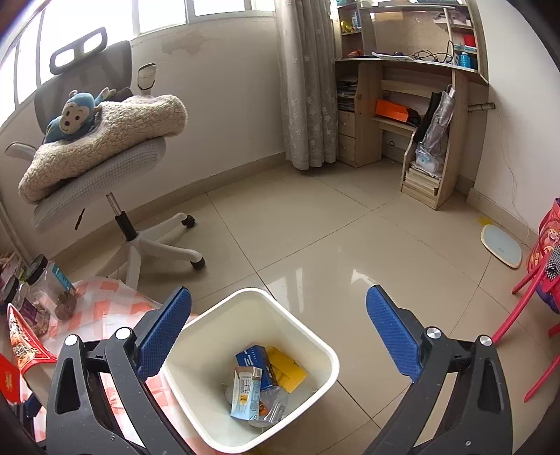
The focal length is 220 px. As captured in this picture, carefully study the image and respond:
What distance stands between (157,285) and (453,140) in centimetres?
138.7

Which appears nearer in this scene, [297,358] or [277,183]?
[297,358]

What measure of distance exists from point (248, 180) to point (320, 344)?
3.905 ft

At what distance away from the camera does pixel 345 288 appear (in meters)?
0.65

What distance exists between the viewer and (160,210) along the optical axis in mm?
1181

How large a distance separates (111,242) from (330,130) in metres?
1.48

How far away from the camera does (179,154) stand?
1.09m

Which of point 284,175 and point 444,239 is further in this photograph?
point 284,175

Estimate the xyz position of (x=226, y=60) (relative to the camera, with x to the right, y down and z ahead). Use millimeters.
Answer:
(-303, -954, 924)

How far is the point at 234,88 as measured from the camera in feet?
3.41

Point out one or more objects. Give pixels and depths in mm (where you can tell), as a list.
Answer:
- blue box (256, 361): 409 mm
- office chair (105, 168): 372 mm
- white trash bin (326, 350): 261 mm
- red chair (526, 295)
- yellow wrapper (291, 371): 407 mm
- milk carton (247, 392): 345 mm

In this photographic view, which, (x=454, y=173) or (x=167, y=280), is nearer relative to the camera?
(x=167, y=280)

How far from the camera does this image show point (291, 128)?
113.1cm

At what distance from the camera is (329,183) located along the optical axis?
1174 mm

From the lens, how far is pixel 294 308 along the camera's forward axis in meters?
0.61

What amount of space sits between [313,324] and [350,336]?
0.366 ft

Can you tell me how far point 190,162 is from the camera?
1156 mm

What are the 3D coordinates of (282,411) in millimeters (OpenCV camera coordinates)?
(5, 372, 324)
